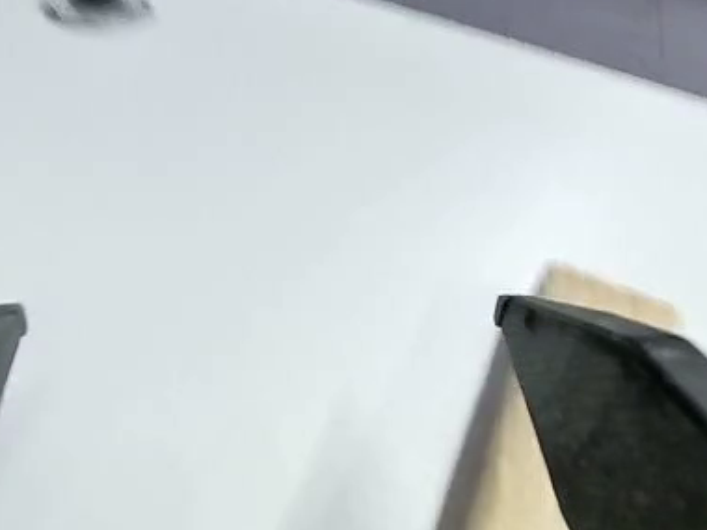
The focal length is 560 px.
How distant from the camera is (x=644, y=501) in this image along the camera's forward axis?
69 mm

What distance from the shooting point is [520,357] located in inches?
3.94

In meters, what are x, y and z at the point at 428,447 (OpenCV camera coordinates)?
(0.020, 0.049, 0.159)

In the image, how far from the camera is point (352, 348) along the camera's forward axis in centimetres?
17.6

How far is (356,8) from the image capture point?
0.33 meters

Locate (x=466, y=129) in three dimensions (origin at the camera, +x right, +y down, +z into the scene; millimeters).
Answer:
(52, -64, 271)

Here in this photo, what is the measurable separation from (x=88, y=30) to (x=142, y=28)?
0.03 m

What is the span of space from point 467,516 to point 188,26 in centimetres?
26.1

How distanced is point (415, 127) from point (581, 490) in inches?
8.12

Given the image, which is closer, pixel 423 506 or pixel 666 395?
pixel 666 395

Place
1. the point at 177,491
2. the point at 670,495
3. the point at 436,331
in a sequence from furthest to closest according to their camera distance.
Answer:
the point at 436,331 > the point at 177,491 > the point at 670,495

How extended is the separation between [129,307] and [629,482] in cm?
14.1

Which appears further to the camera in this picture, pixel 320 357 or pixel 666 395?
pixel 320 357

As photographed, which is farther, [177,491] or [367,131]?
[367,131]

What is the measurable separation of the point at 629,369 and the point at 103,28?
28.8 cm

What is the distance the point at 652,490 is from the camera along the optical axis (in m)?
0.07

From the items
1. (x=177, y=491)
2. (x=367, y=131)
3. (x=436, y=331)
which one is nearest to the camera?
(x=177, y=491)

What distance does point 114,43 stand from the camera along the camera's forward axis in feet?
0.86

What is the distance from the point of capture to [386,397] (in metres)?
0.17

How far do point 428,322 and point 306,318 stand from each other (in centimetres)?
4.1

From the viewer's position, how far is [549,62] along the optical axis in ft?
1.07

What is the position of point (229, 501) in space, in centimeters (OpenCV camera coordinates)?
(-3.1, 5.8, 13.8)

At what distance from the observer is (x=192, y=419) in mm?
150
